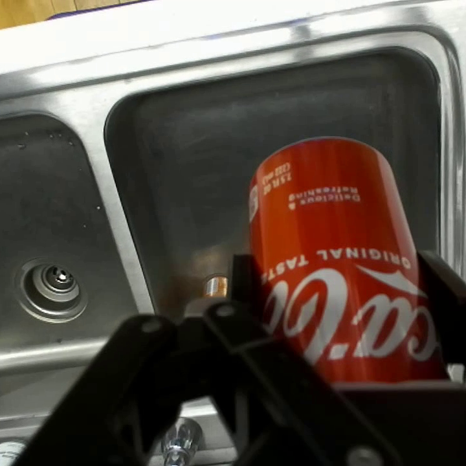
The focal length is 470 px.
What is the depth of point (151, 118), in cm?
60.5
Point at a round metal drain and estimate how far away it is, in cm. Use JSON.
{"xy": [48, 287], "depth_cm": 77.9}
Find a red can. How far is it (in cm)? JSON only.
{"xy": [343, 303], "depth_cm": 12.8}
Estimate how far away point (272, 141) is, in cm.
62.4
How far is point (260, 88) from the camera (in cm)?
59.2
